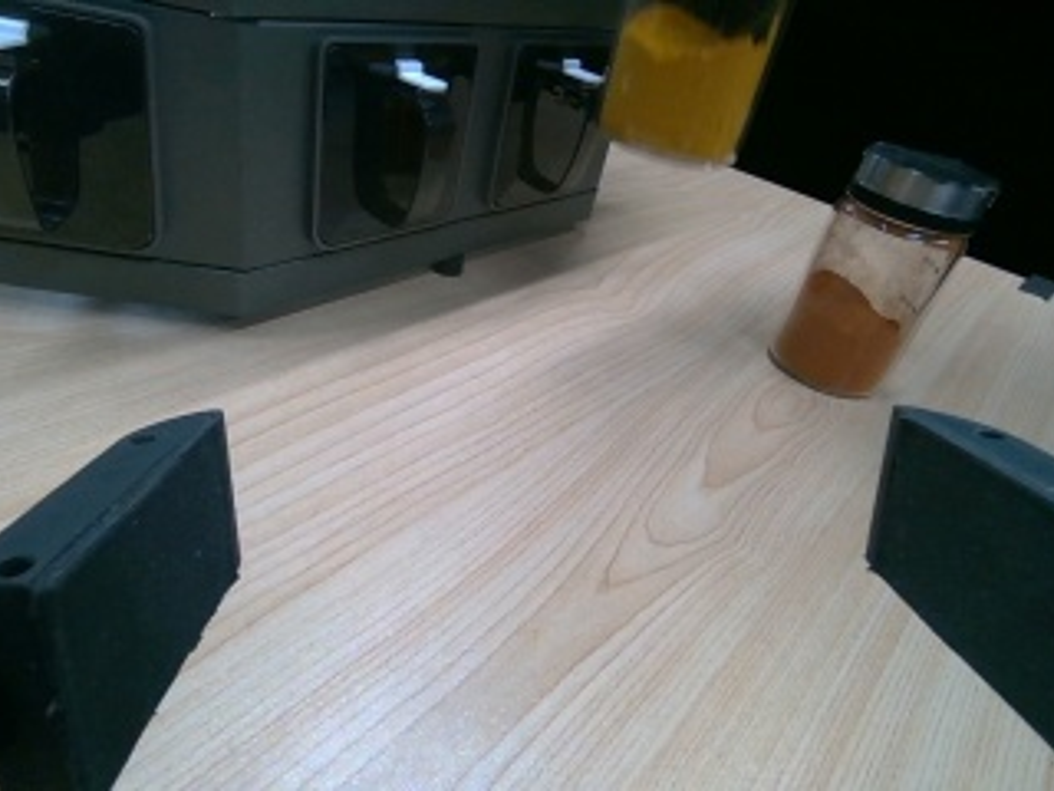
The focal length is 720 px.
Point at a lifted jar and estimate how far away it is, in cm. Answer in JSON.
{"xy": [690, 74], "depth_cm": 26.0}
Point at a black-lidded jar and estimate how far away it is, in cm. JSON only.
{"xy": [884, 271], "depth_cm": 31.7}
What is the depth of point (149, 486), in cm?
7.5
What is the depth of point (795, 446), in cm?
31.8
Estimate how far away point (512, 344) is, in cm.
35.2
